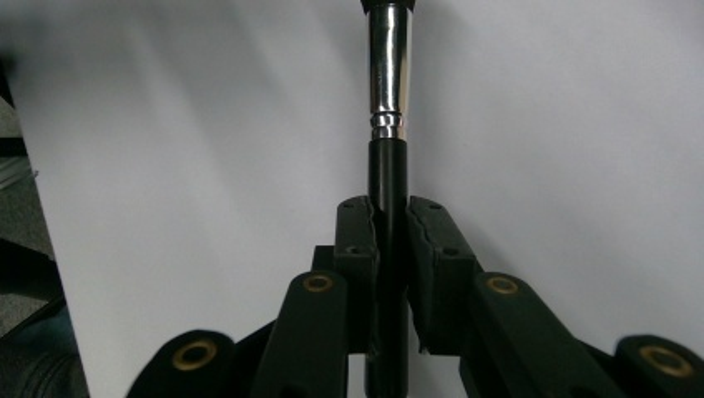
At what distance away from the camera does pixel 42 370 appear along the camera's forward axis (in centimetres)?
21.0

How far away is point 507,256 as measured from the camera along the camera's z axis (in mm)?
118

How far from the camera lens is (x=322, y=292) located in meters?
0.064

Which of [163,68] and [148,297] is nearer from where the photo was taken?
[148,297]

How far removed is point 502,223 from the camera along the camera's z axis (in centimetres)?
12.1

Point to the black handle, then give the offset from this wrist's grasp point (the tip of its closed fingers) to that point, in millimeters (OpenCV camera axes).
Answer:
(387, 191), offset (0, -8, -21)

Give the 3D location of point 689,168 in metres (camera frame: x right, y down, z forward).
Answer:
(0.109, -0.010, 0.115)

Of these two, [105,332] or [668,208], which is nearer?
[668,208]

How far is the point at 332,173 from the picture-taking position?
0.138m

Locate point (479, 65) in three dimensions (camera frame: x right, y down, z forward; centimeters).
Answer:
(5.0, -5.2, 14.0)

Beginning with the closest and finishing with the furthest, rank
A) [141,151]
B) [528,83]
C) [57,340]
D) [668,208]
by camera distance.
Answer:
[668,208] < [528,83] < [141,151] < [57,340]

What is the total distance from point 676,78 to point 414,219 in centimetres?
11.5

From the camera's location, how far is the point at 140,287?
0.140 m

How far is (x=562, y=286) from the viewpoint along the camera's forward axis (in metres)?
0.112

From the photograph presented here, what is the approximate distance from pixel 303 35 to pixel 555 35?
0.103 metres

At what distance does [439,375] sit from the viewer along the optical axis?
0.348 ft

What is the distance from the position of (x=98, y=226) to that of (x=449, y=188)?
144 millimetres

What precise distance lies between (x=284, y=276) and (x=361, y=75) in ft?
0.281
